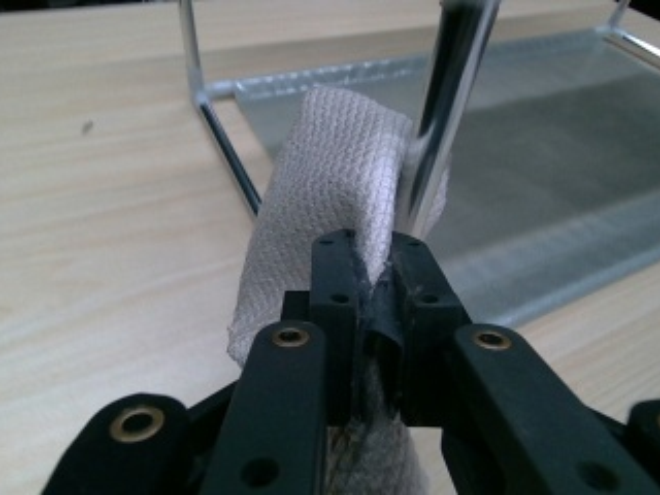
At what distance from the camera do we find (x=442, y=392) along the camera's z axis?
0.267 ft

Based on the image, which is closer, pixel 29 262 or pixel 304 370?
pixel 304 370

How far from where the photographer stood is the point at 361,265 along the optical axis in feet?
0.341

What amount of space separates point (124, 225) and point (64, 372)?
0.091 meters

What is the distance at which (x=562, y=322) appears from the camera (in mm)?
241

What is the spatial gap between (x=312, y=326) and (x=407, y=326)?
1.8cm

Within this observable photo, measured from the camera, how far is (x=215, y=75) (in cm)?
37.9

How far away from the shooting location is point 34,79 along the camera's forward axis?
1.139 feet

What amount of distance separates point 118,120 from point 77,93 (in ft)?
0.167

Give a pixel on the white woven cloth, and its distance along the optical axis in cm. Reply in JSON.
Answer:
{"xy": [331, 196], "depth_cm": 12.5}

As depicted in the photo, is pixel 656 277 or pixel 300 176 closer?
pixel 300 176

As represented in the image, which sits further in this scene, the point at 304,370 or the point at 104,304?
the point at 104,304

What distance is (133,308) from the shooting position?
22.0 centimetres

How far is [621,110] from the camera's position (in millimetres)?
415

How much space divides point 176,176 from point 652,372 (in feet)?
0.955

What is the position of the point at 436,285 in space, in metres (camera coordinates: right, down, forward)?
(0.020, 0.007, 0.086)

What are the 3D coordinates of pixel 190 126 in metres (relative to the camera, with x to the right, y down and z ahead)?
(-0.102, -0.088, 0.325)

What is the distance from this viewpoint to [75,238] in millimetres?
246
